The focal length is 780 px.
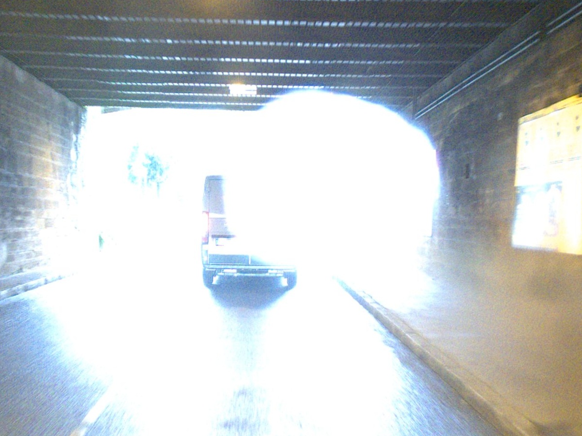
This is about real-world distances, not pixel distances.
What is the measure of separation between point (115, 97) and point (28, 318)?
36.8 feet

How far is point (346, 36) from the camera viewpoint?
1397 cm

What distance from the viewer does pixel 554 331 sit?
364 inches

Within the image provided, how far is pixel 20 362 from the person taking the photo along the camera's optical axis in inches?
305

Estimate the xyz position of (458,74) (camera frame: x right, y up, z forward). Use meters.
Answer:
(3.29, 2.69, 15.37)

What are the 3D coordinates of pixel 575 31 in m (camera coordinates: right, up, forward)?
(3.47, 2.18, 9.57)

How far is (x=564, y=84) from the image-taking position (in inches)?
392

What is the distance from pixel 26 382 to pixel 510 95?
837cm

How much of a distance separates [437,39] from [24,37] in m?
7.38

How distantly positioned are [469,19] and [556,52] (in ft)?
8.51

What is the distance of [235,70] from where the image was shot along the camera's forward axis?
16.8m

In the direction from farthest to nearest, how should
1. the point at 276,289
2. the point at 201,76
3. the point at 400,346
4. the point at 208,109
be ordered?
the point at 208,109 → the point at 201,76 → the point at 276,289 → the point at 400,346

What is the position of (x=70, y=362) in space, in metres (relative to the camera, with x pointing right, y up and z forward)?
(-2.26, -1.41, 7.93)

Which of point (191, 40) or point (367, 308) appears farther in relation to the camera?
point (191, 40)

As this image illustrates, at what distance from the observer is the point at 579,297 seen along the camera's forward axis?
917 centimetres

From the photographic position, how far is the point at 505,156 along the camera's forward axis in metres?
12.2

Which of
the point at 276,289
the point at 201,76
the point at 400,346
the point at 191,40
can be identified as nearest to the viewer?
the point at 400,346

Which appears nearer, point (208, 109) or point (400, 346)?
point (400, 346)

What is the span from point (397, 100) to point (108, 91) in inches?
307

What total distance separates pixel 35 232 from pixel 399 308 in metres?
8.96

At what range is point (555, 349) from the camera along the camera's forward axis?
805 centimetres

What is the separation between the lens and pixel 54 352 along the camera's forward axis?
8428mm

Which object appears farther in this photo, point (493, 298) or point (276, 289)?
point (276, 289)
